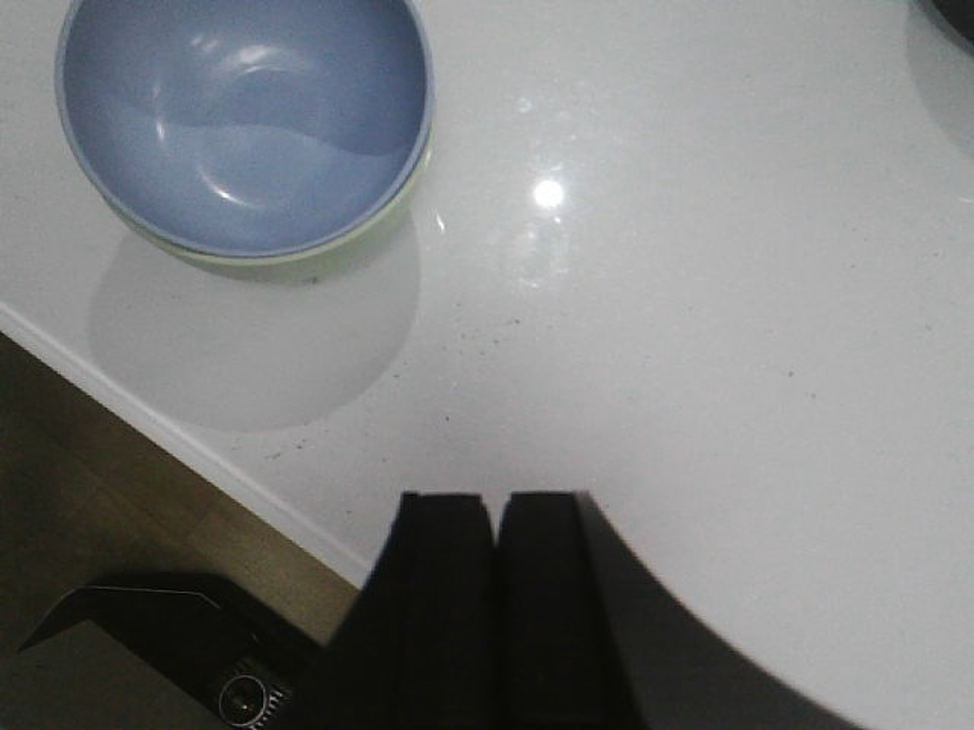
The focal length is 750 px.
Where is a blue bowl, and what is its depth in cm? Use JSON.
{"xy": [248, 130], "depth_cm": 34.0}
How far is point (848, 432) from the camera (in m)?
0.314
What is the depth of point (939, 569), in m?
0.295
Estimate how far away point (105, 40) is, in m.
0.290
